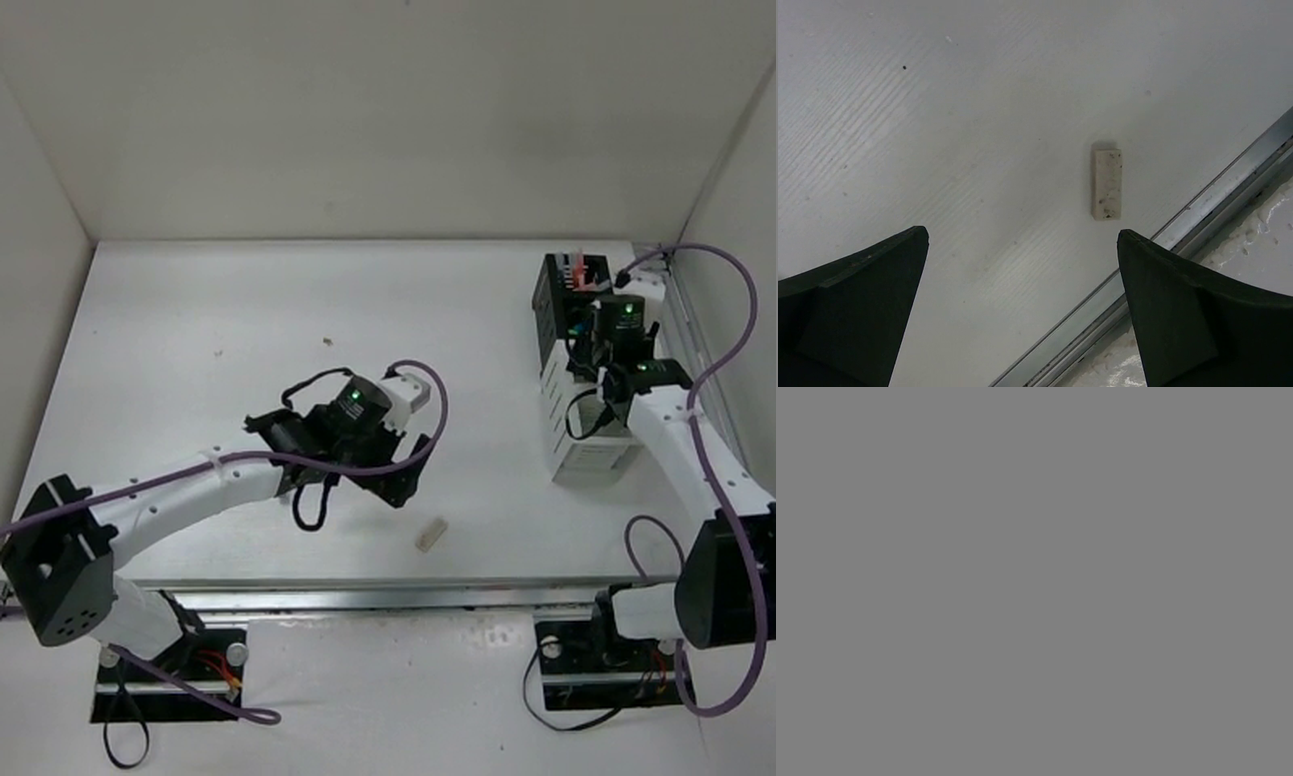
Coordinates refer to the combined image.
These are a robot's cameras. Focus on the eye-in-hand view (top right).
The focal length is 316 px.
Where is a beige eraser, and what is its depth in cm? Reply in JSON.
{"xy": [1107, 184], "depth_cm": 23.6}
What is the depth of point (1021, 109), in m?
0.224
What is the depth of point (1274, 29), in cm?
23.7
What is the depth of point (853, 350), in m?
0.090
